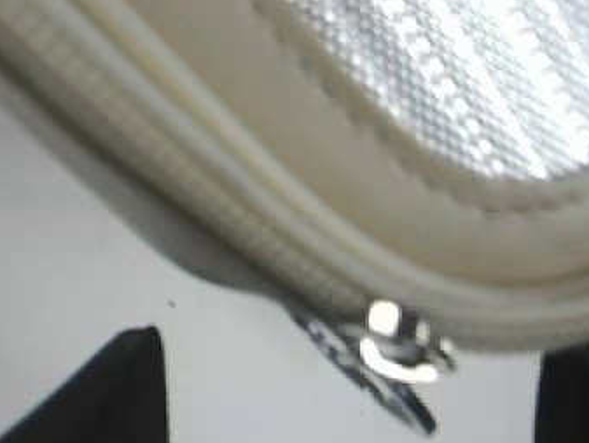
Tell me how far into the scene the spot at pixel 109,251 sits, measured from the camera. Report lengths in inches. 8.8
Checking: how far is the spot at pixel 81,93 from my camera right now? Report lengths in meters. 0.072
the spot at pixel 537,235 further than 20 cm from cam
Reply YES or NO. NO
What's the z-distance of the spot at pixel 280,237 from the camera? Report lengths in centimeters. 7.4
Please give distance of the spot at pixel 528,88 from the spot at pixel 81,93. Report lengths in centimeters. 4.2
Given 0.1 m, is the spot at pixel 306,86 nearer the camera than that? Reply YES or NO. YES
